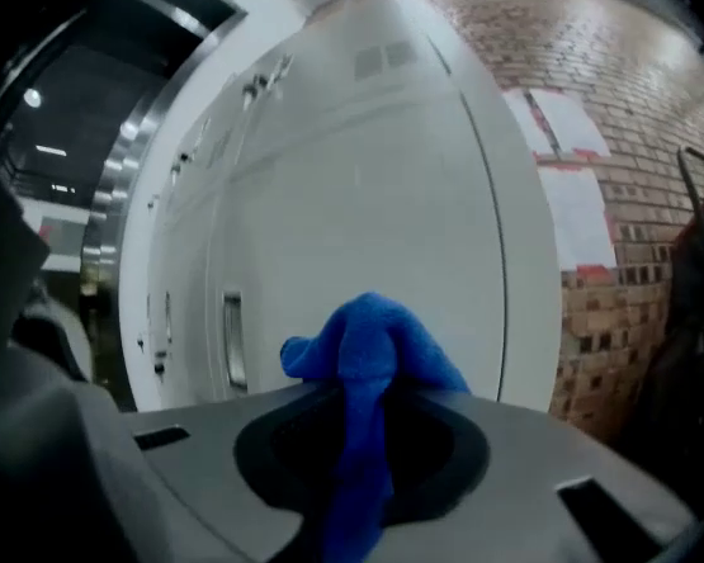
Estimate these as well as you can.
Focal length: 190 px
Prompt: Point (519, 323) closer than 6 cm to the lens? Return JSON.
Response: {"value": false}

Prompt: Find the distance between the blue cloth near (369, 336) and the camera. Use centimeters. Return JSON.
Response: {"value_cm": 8.6}

Prompt: In this image, is point (505, 160) over 20 cm away from the camera? Return JSON.
Response: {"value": false}

Prompt: Next, the distance between point (352, 129) and point (209, 147). Use centimeters. Return JSON.
Response: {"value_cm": 34.6}

Prompt: How far does the camera sit from point (513, 394) (centimeters)? Return JSON.
Response: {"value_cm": 7.1}

Prompt: Between point (352, 129) and point (209, 147), which is nearer the lens? Return JSON.
Response: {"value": "point (352, 129)"}

Prompt: In terms of distance from the camera, does point (207, 208) exceed point (381, 440)? Return JSON.
Response: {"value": true}

Prompt: Checking: how far is the blue cloth near (369, 336) from point (519, 323) (centimeters)? Return JSON.
Response: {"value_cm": 7.5}

